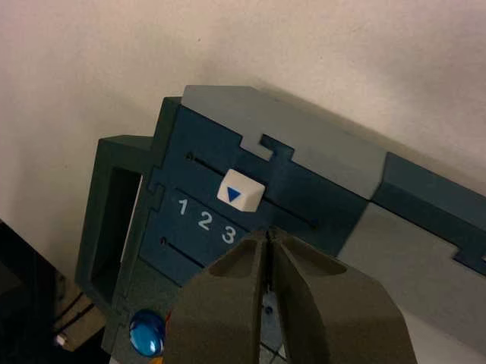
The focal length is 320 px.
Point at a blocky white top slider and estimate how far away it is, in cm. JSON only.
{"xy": [241, 191], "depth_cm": 14.1}
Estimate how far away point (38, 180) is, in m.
0.368
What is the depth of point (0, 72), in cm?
35.0
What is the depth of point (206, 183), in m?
0.164
